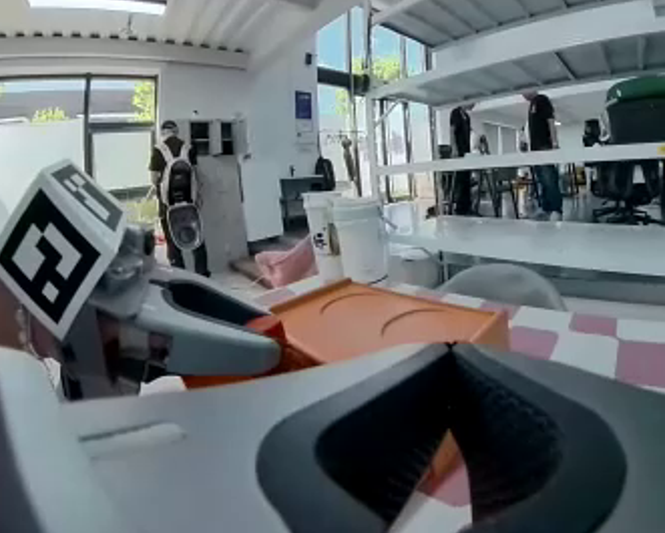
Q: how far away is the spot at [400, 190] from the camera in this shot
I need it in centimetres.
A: Approximately 631.0 centimetres.
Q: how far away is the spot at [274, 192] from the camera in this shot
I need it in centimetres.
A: Approximately 419.0 centimetres.
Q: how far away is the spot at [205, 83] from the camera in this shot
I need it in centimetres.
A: Approximately 373.3 centimetres.
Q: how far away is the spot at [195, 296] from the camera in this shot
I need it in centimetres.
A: Approximately 25.1 centimetres.
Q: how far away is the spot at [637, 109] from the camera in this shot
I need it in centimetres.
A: Approximately 53.9 centimetres.
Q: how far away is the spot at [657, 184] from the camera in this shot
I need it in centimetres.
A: Approximately 137.1 centimetres.
